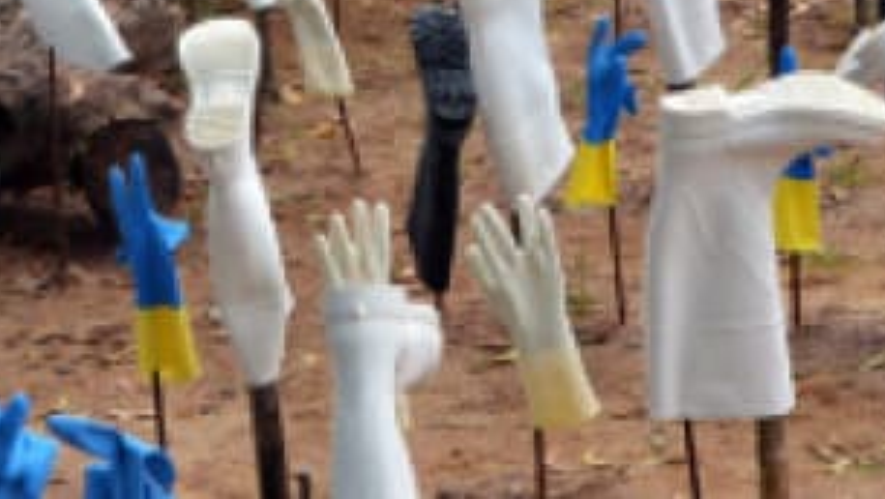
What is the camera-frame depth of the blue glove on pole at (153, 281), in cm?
480.1
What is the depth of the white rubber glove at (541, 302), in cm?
462.5
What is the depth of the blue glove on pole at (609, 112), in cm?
561.7
